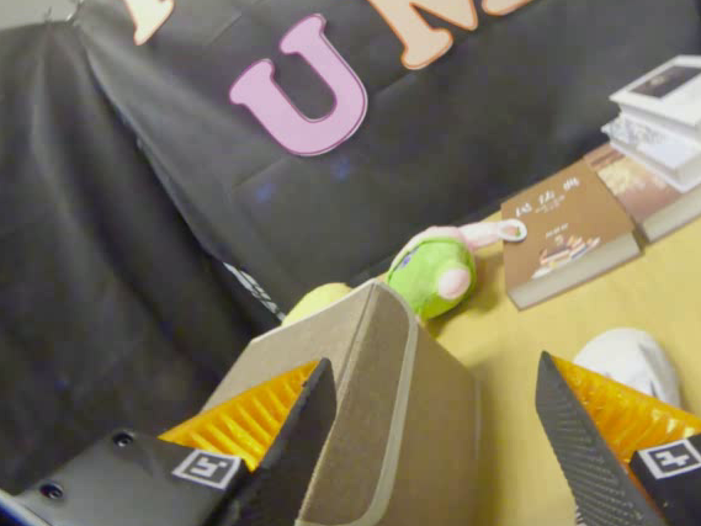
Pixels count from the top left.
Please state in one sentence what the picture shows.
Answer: The picture shows a gripper at a tan box on a table that also holds a plush toy and books, in front of a dark cloth backdrop with colourful letters.
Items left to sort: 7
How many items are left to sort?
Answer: There are 7 items left to sort.
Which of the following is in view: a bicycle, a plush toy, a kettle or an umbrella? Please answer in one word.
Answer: Toy
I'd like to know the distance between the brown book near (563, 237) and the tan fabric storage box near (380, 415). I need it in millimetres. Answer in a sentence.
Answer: The distance separating the brown book near (563, 237) and the tan fabric storage box near (380, 415) is roughly 358 millimetres.
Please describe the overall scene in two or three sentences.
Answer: A gripper with orange inner pads reaches towards a tan box on a light yellow surface. A green and pink plush toy, several books and a rounded white object are also on the surface. Behind them hangs a dark cloth decorated with large coloured letters.
